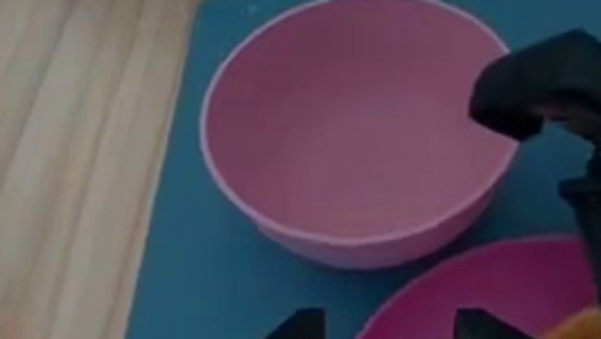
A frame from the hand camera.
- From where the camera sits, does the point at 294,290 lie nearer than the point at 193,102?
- yep
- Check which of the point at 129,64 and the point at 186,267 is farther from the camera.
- the point at 129,64
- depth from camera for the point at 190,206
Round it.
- about 16 in
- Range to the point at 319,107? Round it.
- about 16 in
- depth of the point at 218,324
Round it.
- about 15 in
